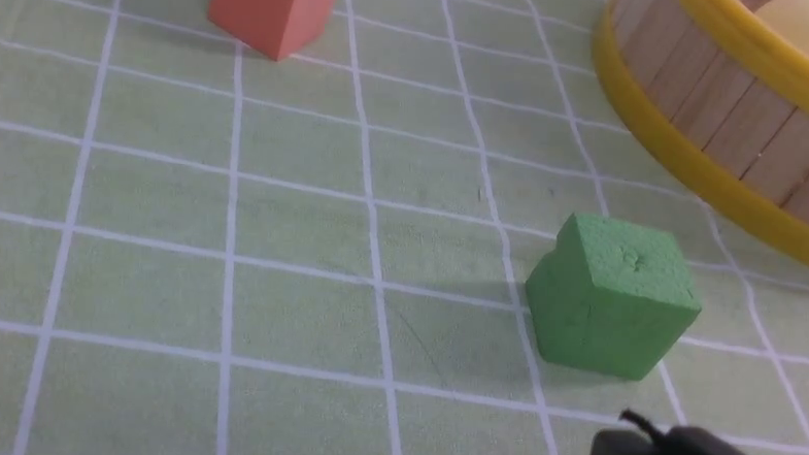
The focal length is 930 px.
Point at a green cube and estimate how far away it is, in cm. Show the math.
Location: (610, 309)
Edge pixels: (526, 278), (696, 316)
Span in pixels = √((696 - 526)² + (316 - 278)²) = 174 px
True span ≈ 5.3 cm
Depth = focal length · true span / span in pixels = 930 · 5.3 / 174 = 28.3 cm
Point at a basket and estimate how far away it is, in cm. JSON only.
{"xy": [759, 153], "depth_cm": 36.2}
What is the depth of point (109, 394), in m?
0.237
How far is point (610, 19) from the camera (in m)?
0.434
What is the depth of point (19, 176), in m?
0.280
